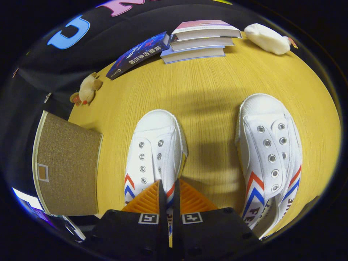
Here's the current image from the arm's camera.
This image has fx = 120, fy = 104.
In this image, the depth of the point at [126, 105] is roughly 28 cm.
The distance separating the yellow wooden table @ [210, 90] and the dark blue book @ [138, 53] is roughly 27 cm.
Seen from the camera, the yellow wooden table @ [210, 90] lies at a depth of 20 cm.
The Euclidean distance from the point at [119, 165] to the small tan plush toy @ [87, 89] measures 42 cm.
